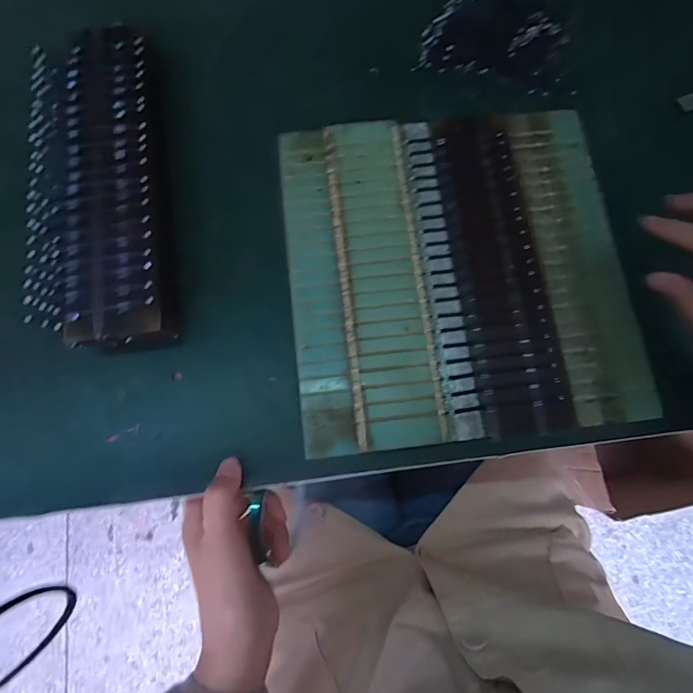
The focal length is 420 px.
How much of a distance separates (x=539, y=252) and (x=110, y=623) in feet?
3.71

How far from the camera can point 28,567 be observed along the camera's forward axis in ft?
3.09

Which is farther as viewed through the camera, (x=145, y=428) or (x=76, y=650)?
(x=76, y=650)

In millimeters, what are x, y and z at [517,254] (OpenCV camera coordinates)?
(136, -73, 334)

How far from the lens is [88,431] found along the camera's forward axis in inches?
11.81

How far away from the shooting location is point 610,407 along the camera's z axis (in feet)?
1.01

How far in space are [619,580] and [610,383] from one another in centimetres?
95.3

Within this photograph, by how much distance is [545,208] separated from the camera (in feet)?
1.14

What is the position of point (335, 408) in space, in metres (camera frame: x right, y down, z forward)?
(-0.008, 0.045, 0.303)

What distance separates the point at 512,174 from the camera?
0.35 meters

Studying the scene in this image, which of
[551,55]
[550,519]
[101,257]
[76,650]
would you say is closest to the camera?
[101,257]

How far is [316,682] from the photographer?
13.54 inches

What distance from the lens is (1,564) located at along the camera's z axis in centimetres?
95.1

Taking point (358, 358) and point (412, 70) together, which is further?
point (412, 70)

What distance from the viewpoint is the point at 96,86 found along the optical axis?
333mm

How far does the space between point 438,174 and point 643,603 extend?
1127mm

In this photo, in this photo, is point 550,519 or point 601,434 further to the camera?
point 550,519

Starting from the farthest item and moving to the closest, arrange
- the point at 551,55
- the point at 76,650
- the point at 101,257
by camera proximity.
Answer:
the point at 76,650 > the point at 551,55 > the point at 101,257

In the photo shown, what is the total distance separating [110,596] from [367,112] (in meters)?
1.10

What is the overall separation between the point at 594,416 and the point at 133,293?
34.1 cm

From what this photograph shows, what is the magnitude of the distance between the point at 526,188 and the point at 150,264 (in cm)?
29.8

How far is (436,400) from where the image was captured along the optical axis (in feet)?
0.98

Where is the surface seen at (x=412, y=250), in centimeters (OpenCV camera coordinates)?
(5.1, -7.4, 32.6)
